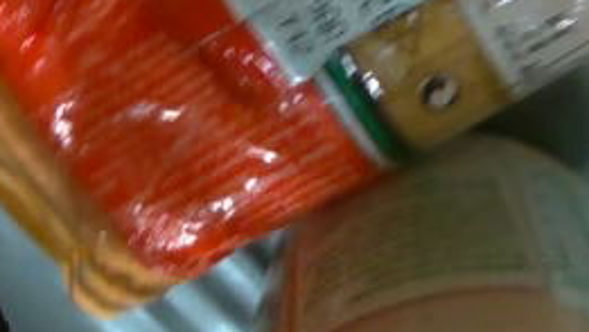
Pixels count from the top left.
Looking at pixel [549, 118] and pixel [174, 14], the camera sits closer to pixel [174, 14].
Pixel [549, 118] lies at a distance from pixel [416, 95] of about forty-three millimetres.
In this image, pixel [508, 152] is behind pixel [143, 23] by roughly twenty-five millimetres.
